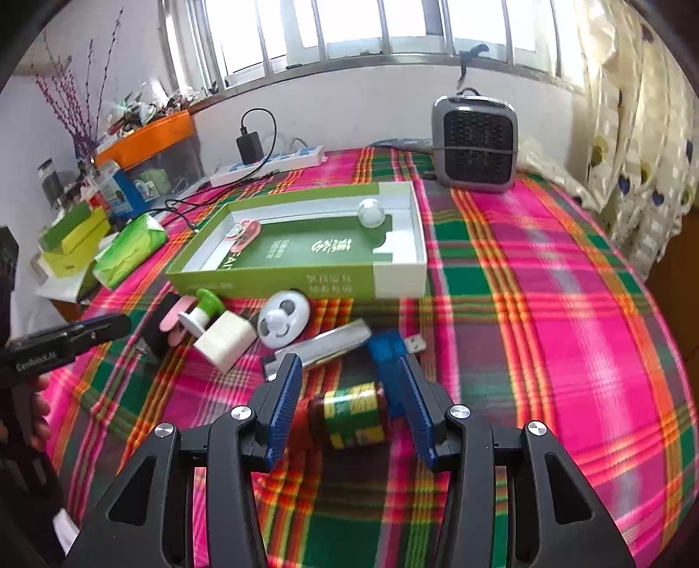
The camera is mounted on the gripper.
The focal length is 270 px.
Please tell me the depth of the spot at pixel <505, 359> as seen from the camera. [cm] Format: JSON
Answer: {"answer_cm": 15.3}
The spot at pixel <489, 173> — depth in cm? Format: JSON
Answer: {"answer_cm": 29.1}
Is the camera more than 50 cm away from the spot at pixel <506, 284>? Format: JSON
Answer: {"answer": false}
